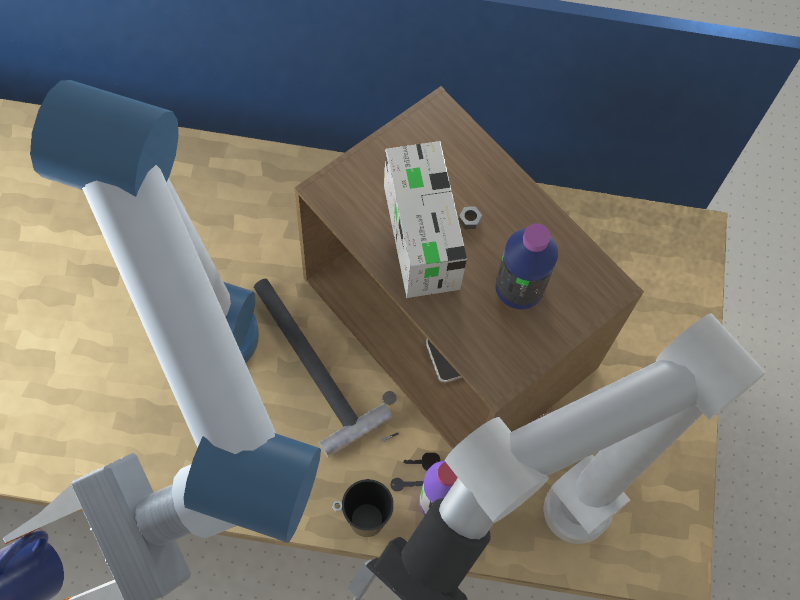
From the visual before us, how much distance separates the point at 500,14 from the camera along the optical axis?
1567 mm

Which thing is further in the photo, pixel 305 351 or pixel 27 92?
pixel 27 92

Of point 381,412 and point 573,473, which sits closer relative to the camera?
point 573,473

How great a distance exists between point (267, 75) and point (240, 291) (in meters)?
0.439

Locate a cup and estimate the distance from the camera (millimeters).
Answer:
(367, 507), 1558 millimeters

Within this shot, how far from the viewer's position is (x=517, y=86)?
5.638 ft

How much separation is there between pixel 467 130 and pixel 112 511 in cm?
70.2

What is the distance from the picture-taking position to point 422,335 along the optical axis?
1.660 m

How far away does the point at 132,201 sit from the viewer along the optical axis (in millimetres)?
987

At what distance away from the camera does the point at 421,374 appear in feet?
5.364

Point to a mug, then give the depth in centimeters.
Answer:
[30,569], 116.6 centimeters

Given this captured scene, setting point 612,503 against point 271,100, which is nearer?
point 612,503

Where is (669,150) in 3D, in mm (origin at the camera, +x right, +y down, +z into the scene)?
(444, -246, 1814)

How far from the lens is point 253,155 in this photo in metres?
1.781

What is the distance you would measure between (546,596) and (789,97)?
1.363 m

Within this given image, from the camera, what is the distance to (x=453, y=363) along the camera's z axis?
4.422 feet

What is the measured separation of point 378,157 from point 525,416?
0.409 meters

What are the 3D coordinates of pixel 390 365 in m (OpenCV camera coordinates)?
(-0.014, 0.097, 1.639)

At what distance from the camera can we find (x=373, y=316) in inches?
65.70
